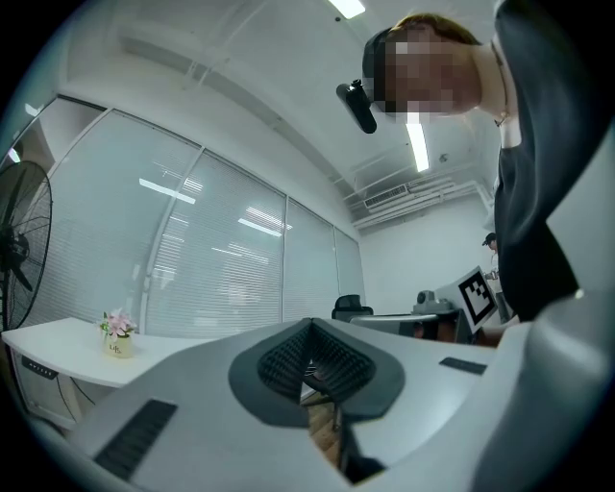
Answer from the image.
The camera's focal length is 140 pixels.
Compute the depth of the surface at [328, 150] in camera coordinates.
6.9 feet
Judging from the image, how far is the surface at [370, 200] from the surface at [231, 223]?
8.4 feet
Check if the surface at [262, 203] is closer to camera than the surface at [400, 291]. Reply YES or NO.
YES
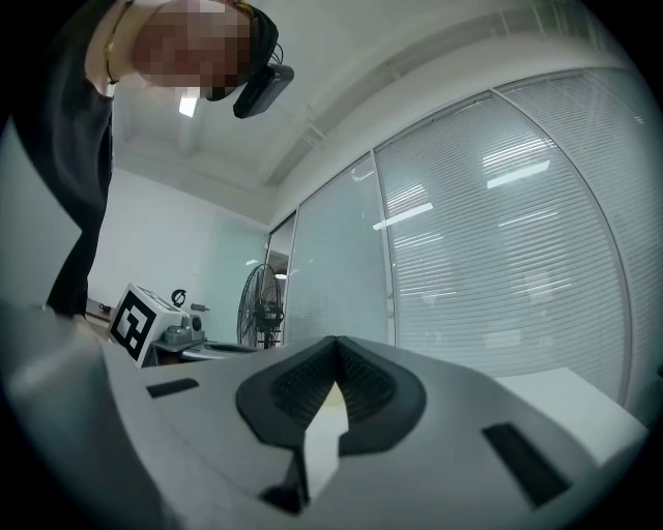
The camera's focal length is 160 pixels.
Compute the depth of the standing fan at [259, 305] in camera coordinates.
3.5 feet
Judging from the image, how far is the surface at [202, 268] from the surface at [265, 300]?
4.5 feet
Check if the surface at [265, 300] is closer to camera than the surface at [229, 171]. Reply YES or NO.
YES
